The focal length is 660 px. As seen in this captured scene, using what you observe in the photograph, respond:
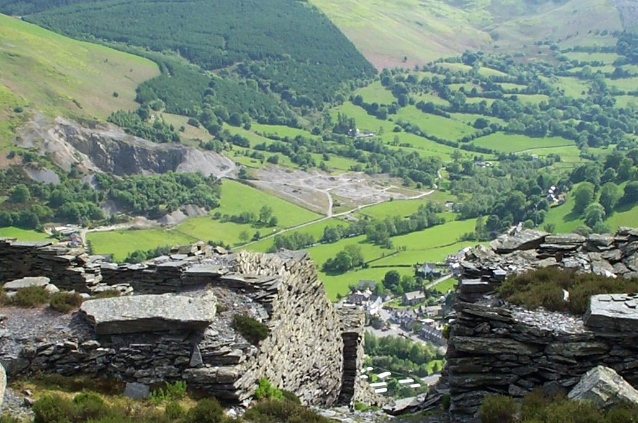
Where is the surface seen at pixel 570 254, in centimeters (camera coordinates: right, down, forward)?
(656, 117, 1805)

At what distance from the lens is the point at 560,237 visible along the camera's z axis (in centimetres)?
1881

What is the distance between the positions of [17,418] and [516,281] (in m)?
10.9

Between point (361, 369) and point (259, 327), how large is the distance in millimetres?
11915

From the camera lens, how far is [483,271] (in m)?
16.3

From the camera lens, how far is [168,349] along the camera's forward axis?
581 inches

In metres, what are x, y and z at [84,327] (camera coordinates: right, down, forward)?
(-5.56, 2.75, 15.14)

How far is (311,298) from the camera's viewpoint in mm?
21597

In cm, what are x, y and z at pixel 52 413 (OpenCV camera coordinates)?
(-503, 382, 1192)

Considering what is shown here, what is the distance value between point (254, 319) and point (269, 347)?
911 mm

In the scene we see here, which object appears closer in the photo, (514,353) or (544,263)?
(514,353)

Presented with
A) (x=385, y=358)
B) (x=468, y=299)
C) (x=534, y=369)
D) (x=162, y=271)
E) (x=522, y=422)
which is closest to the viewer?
(x=522, y=422)

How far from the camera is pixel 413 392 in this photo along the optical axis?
45054mm

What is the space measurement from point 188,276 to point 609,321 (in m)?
10.8

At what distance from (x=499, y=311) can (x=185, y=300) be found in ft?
23.6

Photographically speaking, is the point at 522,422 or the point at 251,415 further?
the point at 251,415

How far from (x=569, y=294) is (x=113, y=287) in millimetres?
12691

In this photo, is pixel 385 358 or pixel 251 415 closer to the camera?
pixel 251 415

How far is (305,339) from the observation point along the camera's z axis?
2025 centimetres

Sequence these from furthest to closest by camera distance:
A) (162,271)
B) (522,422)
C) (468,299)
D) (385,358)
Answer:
(385,358) > (162,271) > (468,299) > (522,422)

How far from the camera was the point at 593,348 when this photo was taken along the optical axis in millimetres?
13025

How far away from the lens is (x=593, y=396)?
11330 millimetres

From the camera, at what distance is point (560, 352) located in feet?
43.0
